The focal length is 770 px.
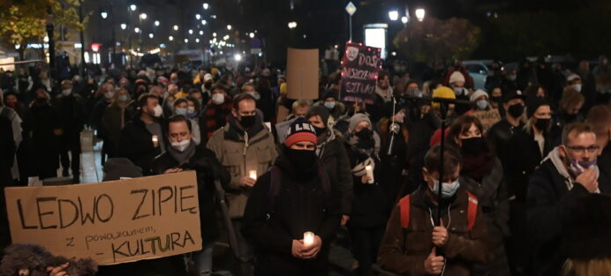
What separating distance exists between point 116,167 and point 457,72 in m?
7.27

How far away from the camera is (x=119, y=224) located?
493 cm

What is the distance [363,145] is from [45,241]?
14.1 feet

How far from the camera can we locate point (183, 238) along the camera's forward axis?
5.17m

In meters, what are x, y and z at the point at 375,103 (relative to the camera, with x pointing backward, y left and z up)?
(-12.29, -1.13, 0.55)

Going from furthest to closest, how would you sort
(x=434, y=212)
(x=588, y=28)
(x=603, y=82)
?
(x=588, y=28) → (x=603, y=82) → (x=434, y=212)

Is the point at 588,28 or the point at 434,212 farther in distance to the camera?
the point at 588,28

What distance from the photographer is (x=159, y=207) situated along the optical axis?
5.15 m

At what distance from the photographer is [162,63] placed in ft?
248

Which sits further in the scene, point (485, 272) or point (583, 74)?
point (583, 74)

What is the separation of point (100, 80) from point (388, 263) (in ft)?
121

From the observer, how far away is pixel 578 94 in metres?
8.42

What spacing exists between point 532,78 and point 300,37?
5555cm

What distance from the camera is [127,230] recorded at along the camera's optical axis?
4.95 m

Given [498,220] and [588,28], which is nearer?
[498,220]

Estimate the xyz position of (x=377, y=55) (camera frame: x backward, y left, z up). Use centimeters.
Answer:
(-1073, -102, 117)

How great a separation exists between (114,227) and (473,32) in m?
44.6

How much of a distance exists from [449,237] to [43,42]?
2946 centimetres

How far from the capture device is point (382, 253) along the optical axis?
15.3ft

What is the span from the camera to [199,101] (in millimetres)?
13991

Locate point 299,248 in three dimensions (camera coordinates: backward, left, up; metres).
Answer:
(-5.27, 0.03, -0.75)

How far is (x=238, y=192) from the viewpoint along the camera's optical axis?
24.2ft

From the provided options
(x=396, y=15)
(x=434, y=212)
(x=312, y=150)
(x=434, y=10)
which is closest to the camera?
(x=434, y=212)
